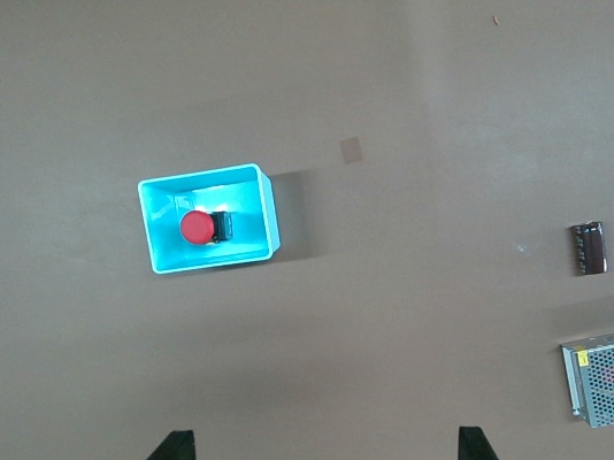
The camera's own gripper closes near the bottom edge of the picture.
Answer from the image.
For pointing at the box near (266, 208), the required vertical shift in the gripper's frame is up.
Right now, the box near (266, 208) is 0.378 m from the gripper tips.
